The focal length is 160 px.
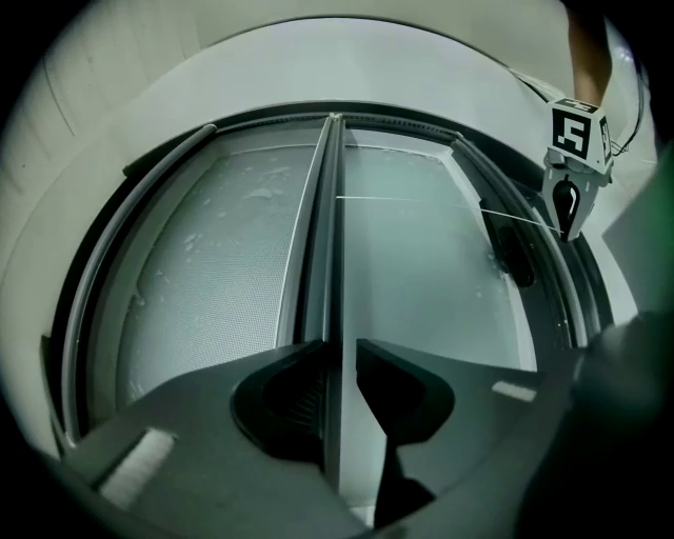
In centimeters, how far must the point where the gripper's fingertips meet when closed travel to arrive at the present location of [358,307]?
8.5

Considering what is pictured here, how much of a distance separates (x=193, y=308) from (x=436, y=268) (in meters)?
0.37

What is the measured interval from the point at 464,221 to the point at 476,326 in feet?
0.71

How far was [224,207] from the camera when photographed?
0.27m

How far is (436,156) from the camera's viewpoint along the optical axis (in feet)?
1.36

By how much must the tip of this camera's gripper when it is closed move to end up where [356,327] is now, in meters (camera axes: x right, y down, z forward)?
(0.013, 0.022, 0.072)

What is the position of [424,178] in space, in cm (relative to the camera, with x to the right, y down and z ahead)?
(21.7, -22.1, 34.5)

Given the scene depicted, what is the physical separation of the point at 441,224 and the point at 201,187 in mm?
570

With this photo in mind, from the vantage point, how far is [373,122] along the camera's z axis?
0.38 m

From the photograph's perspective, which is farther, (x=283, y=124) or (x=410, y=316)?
(x=283, y=124)

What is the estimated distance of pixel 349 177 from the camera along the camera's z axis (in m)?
0.33

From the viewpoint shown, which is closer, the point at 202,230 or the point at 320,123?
the point at 202,230

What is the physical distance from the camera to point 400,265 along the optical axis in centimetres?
22.4

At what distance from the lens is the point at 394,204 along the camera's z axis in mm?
287

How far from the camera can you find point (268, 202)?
10.98 inches

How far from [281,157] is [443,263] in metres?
0.46

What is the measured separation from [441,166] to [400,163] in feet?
0.49

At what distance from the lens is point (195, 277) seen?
7.95 inches

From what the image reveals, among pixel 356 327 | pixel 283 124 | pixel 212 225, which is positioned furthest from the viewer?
pixel 283 124

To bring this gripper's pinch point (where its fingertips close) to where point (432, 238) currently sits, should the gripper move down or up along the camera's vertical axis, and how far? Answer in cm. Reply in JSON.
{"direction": "up", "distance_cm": 10.0}

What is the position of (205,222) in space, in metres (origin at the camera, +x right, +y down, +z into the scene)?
(-0.264, -0.085, 0.255)

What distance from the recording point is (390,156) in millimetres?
390

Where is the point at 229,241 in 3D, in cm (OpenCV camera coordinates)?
(-18.5, -4.0, 23.5)

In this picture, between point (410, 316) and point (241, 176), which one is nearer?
point (410, 316)

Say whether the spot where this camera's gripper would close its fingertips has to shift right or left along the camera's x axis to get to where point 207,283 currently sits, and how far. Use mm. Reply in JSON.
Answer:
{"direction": "left", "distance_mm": 205}

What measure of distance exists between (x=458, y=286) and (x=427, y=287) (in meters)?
0.06

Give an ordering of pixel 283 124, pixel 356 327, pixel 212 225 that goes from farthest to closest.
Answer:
pixel 283 124
pixel 212 225
pixel 356 327
